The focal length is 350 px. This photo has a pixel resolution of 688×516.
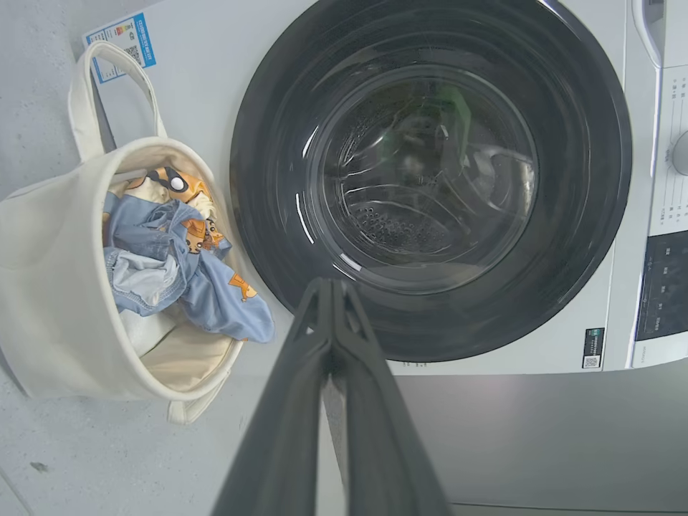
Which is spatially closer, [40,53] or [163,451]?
[40,53]

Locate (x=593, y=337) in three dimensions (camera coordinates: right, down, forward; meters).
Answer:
(0.366, 0.117, 0.506)

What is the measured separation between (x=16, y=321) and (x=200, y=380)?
0.670 ft

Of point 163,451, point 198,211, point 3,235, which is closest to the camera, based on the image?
point 3,235

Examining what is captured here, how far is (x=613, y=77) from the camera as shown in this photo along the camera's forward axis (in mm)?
362

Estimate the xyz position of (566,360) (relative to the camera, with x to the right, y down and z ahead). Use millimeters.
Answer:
(336, 156, 524)

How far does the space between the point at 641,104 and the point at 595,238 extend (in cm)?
17.4

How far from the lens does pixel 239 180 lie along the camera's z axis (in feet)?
1.56

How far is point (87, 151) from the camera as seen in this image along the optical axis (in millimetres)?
327

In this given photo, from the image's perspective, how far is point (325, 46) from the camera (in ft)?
1.32

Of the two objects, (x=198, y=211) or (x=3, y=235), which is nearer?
(x=3, y=235)

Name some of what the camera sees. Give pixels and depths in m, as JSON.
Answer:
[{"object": "washing machine door", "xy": [586, 180], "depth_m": 0.405}]

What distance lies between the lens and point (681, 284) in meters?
0.47

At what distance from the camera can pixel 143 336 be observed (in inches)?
19.70

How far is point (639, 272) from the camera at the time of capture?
47.4cm

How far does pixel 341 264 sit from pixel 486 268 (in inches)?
8.28

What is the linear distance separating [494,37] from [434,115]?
0.354ft

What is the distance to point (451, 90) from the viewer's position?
43.1 centimetres
